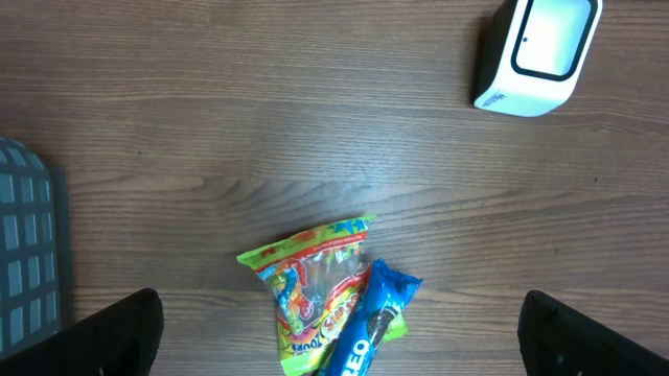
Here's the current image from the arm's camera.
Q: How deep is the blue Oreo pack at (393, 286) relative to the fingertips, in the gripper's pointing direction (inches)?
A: 7.6
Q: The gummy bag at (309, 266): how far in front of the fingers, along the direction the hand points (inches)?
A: 7.5
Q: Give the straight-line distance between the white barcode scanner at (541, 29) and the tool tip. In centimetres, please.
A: 37.5
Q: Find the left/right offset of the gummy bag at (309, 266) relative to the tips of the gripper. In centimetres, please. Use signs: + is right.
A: -2.5
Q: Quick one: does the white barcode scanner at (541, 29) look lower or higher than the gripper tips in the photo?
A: Higher
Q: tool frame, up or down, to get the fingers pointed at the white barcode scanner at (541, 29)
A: up
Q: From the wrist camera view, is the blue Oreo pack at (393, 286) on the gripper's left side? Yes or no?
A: No
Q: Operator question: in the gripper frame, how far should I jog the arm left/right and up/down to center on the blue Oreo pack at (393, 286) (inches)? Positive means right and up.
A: (2.3, -6.6)
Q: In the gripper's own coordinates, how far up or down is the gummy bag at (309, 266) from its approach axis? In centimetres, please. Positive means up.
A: -14.0
